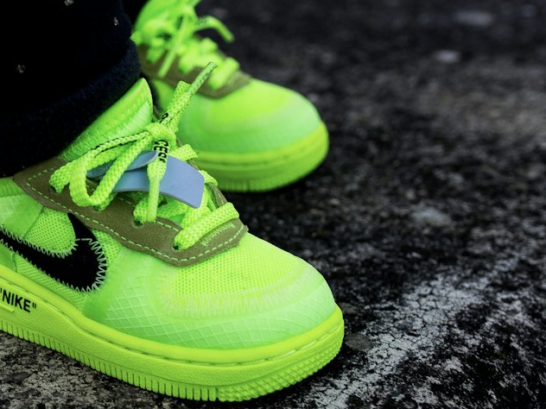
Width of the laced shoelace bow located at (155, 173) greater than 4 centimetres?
yes
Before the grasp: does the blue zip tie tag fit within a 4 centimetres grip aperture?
yes
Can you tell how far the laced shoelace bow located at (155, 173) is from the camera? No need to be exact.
around 51 centimetres
